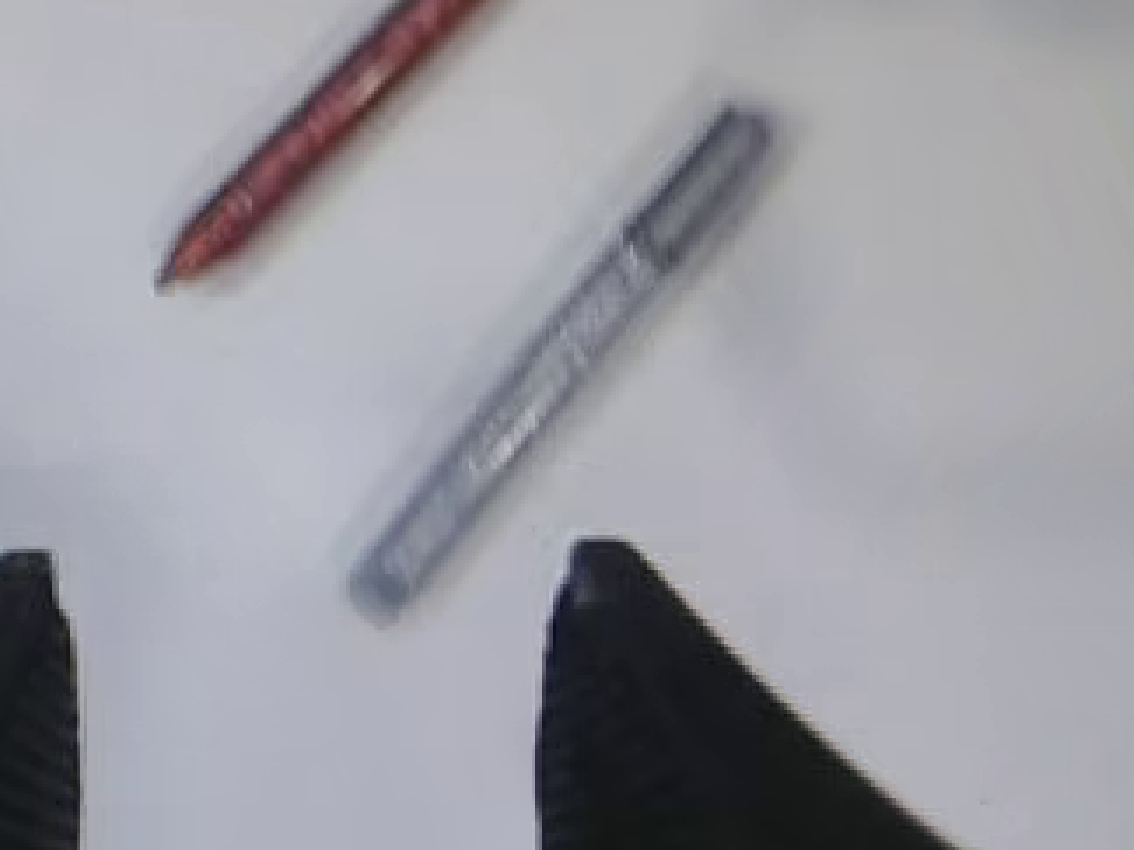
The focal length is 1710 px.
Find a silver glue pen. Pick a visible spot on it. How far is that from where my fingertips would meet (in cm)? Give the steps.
Where the fingertips would meet: at (299, 595), depth ≈ 12.1 cm
Silver glue pen: at (663, 250), depth ≈ 34.0 cm
Forward = object depth - fingertip depth = 34.0 - 12.1 = 21.9 cm
Right of the fingertips ≈ 7.0 cm
Down from the fingertips ≈ -2.2 cm
Total distance = √(forward² + right² + down²) = √(21.9² + 7.0² + (-2.2)²) = 23.1 cm
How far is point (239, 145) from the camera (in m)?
0.383
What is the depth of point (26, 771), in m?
0.100
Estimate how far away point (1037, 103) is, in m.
0.325
